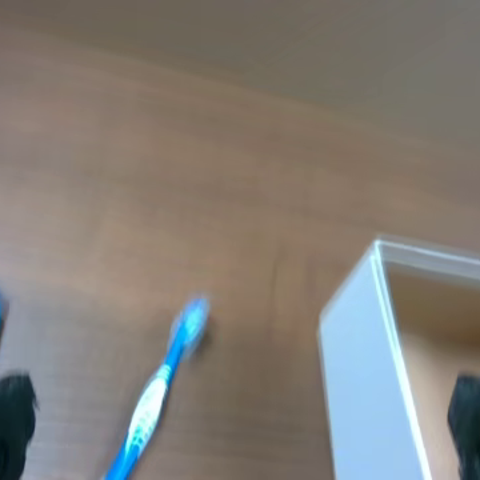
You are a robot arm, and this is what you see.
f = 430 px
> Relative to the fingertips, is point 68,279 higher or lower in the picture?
higher
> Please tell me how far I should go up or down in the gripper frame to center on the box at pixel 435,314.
down 5.5 in
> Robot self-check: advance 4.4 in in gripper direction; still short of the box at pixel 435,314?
yes
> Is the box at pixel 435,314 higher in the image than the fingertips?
yes
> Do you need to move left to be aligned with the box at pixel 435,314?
no
